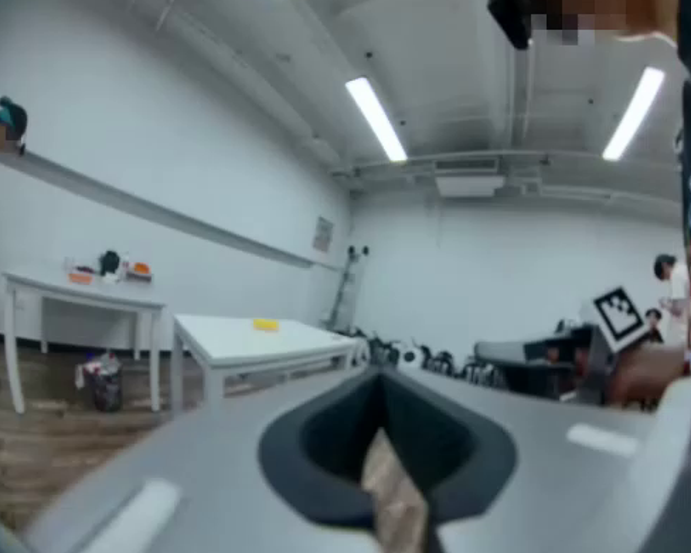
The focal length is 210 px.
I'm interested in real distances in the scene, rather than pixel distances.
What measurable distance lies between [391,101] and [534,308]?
3482 millimetres

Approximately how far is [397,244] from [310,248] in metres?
1.471

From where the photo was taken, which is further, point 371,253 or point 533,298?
point 371,253

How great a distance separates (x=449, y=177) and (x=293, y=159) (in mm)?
2253

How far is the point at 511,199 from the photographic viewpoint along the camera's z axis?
2.665 meters

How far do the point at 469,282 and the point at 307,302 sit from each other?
2.610m

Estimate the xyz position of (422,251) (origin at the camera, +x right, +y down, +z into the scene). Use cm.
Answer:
(127.2, -40.7, 334.9)

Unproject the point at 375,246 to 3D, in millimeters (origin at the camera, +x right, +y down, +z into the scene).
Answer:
(547, -554, 3811)

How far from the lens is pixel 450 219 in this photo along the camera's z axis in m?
3.173

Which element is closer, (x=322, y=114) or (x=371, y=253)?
(x=322, y=114)

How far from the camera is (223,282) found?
2414 millimetres

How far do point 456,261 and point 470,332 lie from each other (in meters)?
1.123

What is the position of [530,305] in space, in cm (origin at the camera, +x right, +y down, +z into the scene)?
(264.4, 47.2, 239.9)

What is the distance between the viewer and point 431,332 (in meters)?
3.099

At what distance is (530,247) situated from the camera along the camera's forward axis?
2474 millimetres

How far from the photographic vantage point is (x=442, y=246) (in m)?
3.194

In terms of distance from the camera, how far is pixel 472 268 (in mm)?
2913

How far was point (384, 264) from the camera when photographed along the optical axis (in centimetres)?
367.0

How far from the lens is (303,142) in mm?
2649

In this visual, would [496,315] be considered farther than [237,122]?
Yes

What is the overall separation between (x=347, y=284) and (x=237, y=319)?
2823 mm
